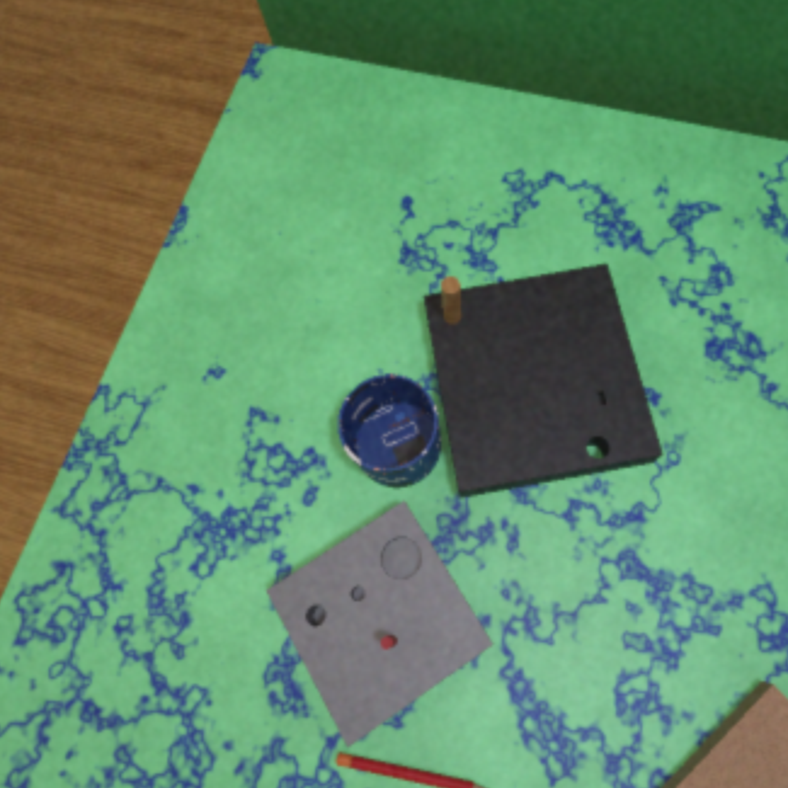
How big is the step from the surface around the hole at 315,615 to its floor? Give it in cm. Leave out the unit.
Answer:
3
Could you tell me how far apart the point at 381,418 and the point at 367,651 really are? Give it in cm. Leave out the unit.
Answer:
17
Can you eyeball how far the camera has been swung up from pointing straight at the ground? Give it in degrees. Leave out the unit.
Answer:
18
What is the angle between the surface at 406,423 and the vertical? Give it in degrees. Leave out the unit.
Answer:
90
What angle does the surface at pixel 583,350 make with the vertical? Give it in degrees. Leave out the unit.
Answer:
90
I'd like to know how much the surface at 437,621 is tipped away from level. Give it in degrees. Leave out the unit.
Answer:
0
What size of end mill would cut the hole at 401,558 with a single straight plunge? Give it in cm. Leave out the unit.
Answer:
3
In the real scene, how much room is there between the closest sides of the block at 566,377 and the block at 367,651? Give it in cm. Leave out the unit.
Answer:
3
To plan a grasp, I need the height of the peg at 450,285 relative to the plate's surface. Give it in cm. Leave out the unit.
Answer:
5
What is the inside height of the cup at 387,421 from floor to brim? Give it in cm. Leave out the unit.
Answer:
6
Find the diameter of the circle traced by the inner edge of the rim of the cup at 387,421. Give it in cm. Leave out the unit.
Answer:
6
